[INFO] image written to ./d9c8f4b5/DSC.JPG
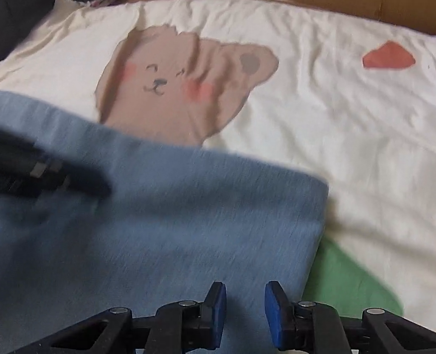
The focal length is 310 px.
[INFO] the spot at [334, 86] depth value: 26.8 centimeters
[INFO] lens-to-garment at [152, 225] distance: 18.4 centimeters
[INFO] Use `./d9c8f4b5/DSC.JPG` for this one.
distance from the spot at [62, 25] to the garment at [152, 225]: 42.9 centimeters
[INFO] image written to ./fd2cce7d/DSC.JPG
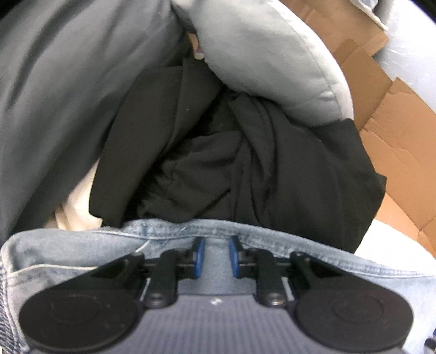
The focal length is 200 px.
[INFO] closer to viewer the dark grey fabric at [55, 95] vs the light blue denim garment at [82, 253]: the dark grey fabric
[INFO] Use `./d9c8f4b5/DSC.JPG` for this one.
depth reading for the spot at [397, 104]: 24.6 centimeters
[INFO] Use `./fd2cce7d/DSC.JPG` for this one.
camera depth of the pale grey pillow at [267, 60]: 12.8 centimeters
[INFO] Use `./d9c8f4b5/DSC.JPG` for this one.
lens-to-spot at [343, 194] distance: 19.5 centimeters
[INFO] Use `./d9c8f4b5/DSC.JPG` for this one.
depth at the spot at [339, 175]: 20.7 centimeters
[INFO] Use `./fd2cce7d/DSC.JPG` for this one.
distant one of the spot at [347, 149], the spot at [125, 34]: the spot at [347, 149]
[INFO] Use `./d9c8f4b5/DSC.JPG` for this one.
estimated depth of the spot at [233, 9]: 39.2 centimeters
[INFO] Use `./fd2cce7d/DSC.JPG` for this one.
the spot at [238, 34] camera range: 12.1 centimeters
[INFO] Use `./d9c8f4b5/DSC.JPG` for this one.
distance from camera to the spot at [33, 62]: 38.8 centimeters
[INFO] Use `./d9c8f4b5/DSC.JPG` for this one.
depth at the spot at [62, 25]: 42.5 centimeters
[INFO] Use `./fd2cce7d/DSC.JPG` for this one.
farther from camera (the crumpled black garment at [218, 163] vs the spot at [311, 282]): the crumpled black garment at [218, 163]
